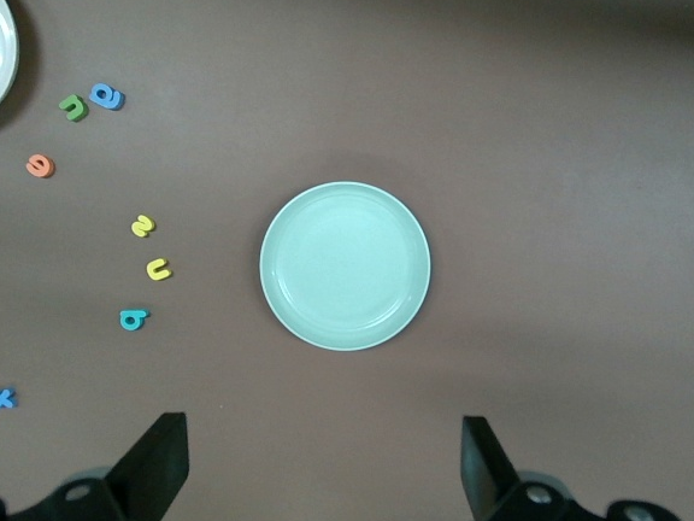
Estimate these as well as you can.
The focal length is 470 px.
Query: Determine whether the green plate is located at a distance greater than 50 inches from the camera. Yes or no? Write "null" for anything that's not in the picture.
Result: No
